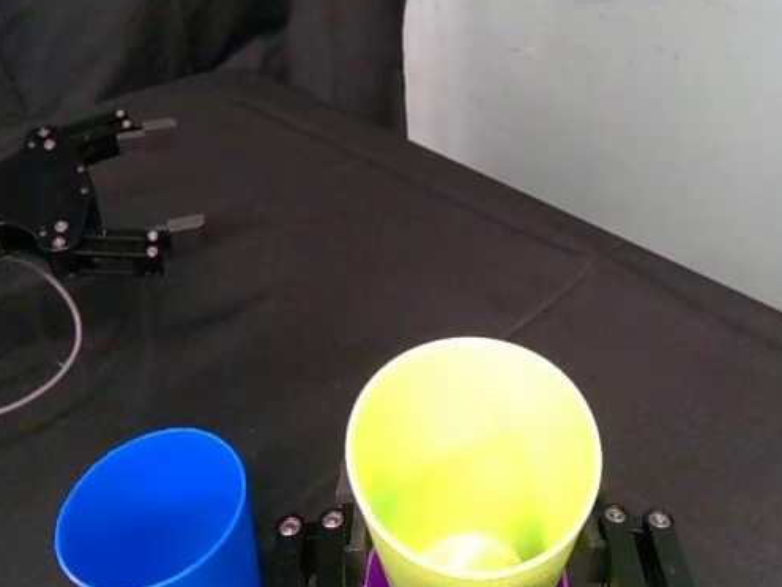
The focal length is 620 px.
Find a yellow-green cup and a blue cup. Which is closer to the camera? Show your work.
Yellow-green cup: at (473, 444), depth ≈ 17.6 cm
Blue cup: at (155, 534), depth ≈ 26.0 cm
Compare the depths: 17.6 < 26.0
Closer to the camera: yellow-green cup
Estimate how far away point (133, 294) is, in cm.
44.0
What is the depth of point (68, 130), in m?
0.345
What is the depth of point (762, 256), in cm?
67.8
